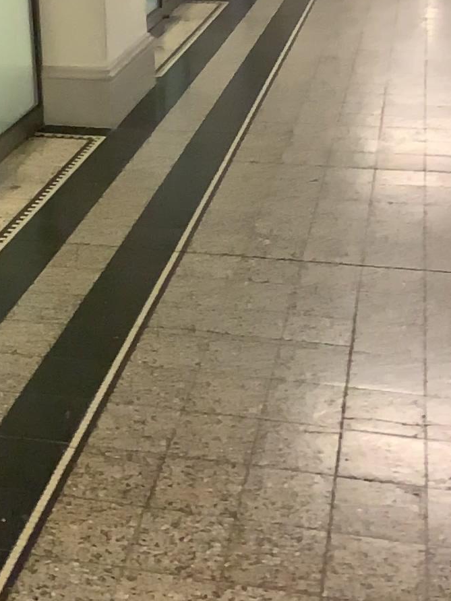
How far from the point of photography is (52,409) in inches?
109

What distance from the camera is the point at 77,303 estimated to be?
3331 mm

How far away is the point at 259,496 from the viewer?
2470mm

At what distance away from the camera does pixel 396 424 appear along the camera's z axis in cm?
274

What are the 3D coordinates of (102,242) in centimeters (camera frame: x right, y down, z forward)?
(-44, -20, 378)

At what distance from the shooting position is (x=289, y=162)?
179 inches

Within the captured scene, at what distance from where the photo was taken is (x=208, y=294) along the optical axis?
3395 mm

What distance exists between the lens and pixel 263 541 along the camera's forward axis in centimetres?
233

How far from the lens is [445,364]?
3.01 m

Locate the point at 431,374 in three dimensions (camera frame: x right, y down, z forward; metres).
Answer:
(0.55, 0.20, 2.96)

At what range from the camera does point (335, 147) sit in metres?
4.73
